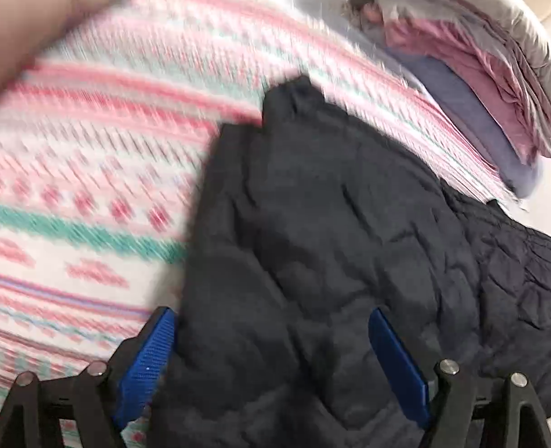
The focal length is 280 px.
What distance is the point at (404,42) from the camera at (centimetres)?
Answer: approx. 45.8 centimetres
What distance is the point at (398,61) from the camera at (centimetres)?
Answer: approx. 52.0 centimetres
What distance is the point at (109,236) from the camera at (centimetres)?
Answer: approx. 14.4 centimetres
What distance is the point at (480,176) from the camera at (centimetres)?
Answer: approx. 54.9 centimetres
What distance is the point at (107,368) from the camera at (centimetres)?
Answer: approx. 6.2 centimetres
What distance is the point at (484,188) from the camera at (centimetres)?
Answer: approx. 53.3 centimetres
